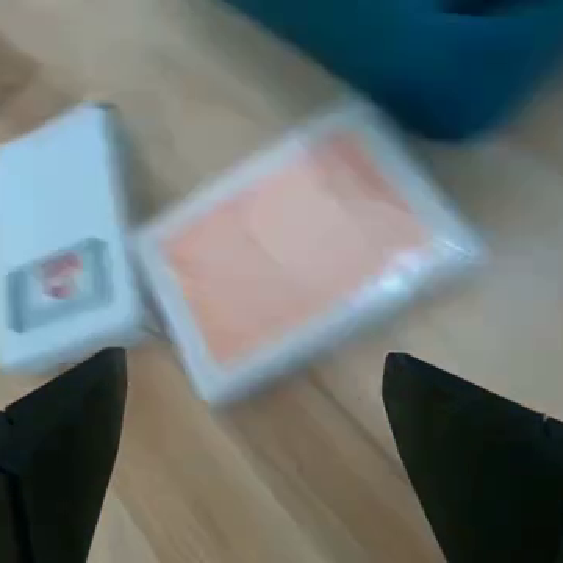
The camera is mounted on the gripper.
hand lined up w/ the orange-backed card pack to within 1 cm? (Y/N)
N.
would 10 cm of forward travel leave the gripper short of the orange-backed card pack
(Y/N)
N.
